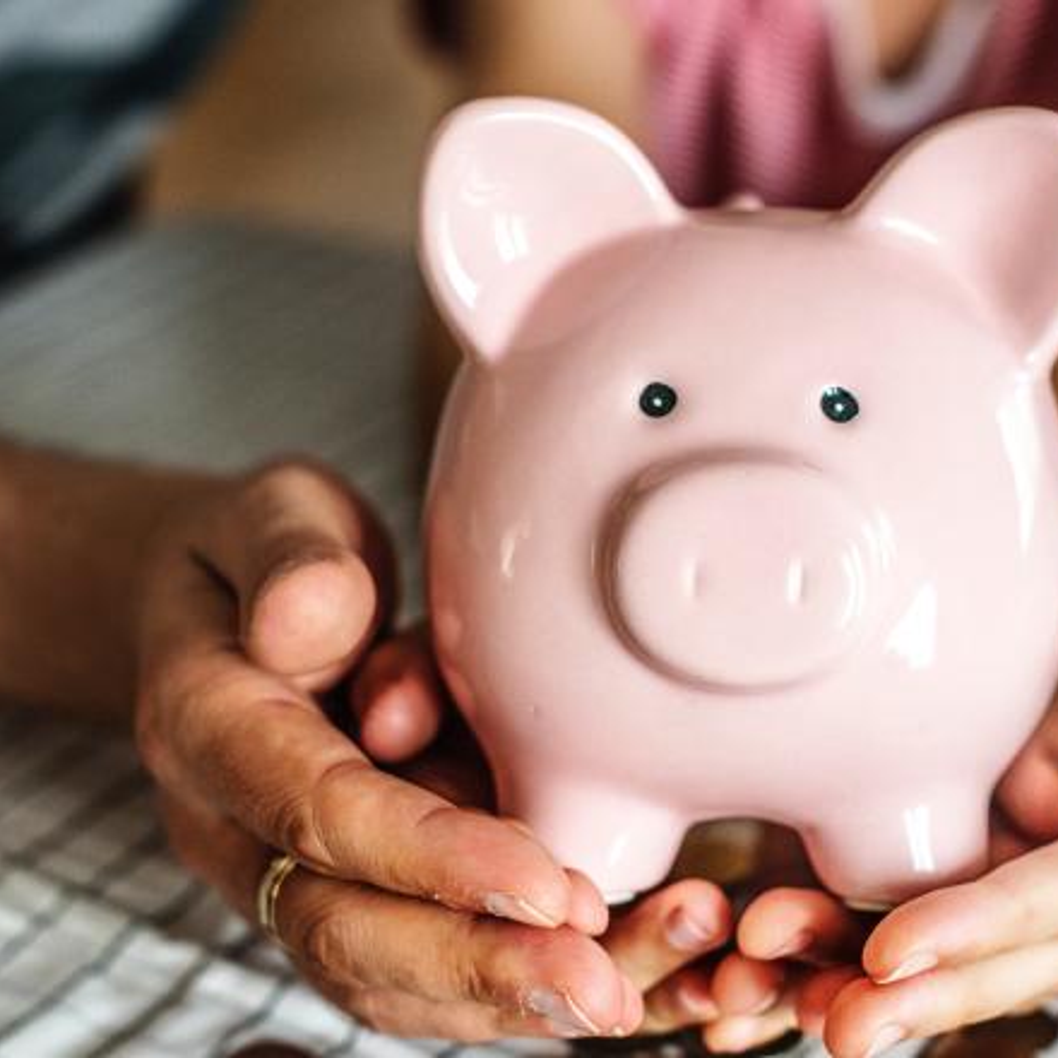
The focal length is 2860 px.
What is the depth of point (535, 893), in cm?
45.4
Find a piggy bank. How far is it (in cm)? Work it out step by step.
Location: (753, 489)
Opposite edges: (746, 207), (847, 900)
Apparent size = sqrt((847 - 746)**2 + (900 - 207)**2) = 700 px
Actual size ~ 11.5 cm
Distance = focal length * actual size / apparent size = 2860 * 11.5 / 700 = 47.0 cm
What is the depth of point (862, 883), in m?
0.482
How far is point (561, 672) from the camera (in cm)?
46.8
